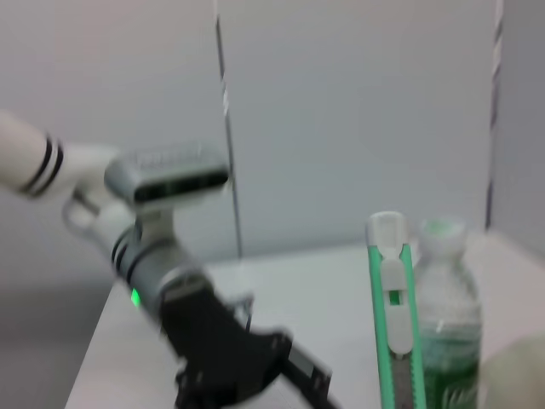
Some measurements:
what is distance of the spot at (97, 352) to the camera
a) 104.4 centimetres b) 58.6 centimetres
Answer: b
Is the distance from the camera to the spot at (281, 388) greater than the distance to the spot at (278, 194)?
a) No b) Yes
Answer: a
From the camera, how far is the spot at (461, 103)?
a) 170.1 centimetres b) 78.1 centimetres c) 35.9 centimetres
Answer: b
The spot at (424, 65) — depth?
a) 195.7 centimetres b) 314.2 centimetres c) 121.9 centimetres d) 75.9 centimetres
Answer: d
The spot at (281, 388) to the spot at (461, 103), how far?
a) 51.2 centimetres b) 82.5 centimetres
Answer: a
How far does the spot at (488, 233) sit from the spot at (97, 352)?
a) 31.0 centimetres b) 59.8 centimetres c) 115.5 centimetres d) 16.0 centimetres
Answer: b
